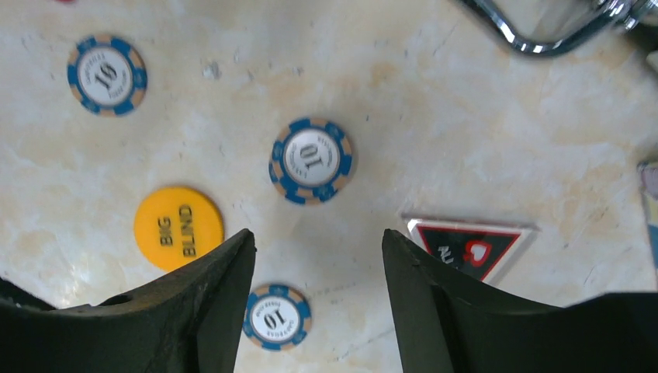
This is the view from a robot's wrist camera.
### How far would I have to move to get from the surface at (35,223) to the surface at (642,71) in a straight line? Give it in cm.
about 32.6 centimetres

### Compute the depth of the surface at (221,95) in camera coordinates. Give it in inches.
about 6.7 inches

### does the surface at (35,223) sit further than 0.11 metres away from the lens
yes

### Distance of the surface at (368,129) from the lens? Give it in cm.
about 17.0 centimetres

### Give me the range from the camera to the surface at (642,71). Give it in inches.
about 6.3 inches

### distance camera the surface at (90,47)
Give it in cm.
about 16.6 centimetres

